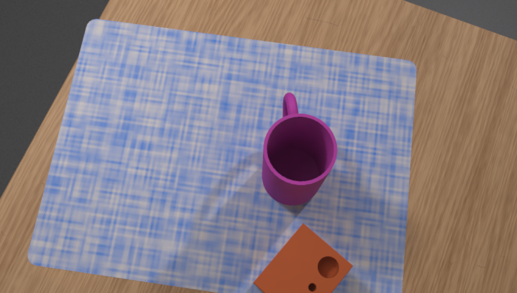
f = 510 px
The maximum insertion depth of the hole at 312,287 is 0.013 meters.
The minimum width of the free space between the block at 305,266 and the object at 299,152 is 0.025 meters.
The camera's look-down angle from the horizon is 74°.
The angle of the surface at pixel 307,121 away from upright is 0°.
